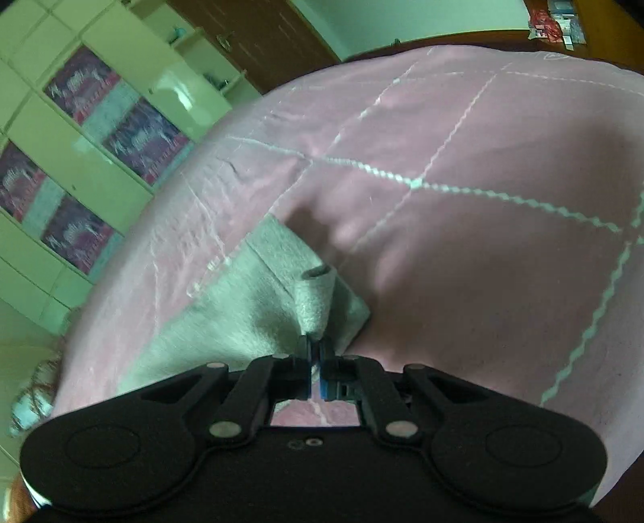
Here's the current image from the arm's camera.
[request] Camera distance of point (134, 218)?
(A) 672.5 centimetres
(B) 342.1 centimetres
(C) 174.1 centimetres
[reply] C
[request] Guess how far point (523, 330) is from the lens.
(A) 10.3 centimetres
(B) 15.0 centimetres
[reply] A
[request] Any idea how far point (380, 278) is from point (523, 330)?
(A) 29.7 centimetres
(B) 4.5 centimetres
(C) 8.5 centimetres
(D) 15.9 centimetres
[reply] C
